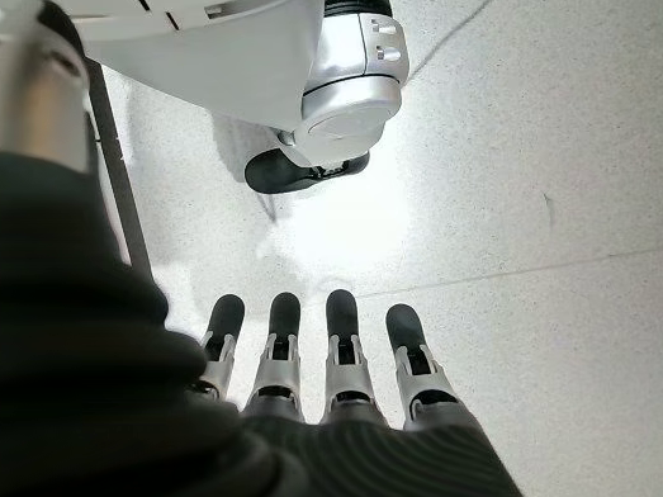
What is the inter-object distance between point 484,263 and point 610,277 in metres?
0.207

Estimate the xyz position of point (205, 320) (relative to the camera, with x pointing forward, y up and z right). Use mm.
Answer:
(614, -121, -210)

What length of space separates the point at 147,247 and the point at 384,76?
472mm

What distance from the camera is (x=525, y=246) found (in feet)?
2.104

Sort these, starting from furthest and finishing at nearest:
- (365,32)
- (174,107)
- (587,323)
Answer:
1. (587,323)
2. (174,107)
3. (365,32)

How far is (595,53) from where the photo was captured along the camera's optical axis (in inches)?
23.68

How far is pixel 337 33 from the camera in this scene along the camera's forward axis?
0.831ft

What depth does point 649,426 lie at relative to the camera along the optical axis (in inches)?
28.04

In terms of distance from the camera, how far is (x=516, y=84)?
599 mm

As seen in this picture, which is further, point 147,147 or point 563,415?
point 563,415

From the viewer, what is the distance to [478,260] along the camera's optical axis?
2.096 feet

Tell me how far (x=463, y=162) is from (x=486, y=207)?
3.13 inches

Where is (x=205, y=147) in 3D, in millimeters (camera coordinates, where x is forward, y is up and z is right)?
(567, 155, -192)

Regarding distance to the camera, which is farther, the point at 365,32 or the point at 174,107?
the point at 174,107

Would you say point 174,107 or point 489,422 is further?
point 489,422

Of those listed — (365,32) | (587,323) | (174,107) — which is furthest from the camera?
(587,323)

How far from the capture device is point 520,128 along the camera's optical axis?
610mm

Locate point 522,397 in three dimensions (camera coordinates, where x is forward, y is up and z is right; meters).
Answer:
(0.683, -0.257, 0.326)

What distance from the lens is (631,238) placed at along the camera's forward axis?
25.74 inches

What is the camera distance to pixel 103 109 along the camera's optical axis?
0.535 meters

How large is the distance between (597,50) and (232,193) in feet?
1.916

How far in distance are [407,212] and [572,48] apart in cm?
33.3

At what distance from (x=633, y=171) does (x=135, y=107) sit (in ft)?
2.526
